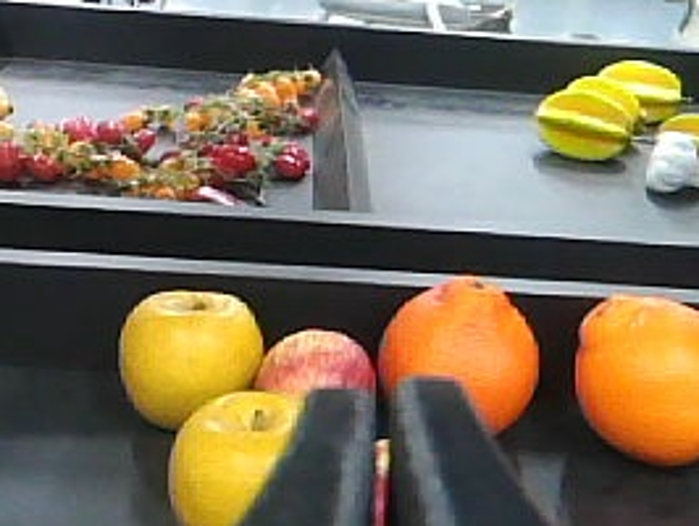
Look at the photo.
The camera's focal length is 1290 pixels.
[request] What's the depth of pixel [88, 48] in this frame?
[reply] Pixel [88, 48] is at a depth of 1497 mm.
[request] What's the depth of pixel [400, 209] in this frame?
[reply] Pixel [400, 209] is at a depth of 1121 mm.
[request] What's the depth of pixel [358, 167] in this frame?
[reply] Pixel [358, 167] is at a depth of 1179 mm.
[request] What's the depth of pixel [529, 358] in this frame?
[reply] Pixel [529, 358] is at a depth of 733 mm.
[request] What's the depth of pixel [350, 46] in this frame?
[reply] Pixel [350, 46] is at a depth of 1508 mm.
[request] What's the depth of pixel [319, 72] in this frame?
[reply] Pixel [319, 72] is at a depth of 1503 mm.
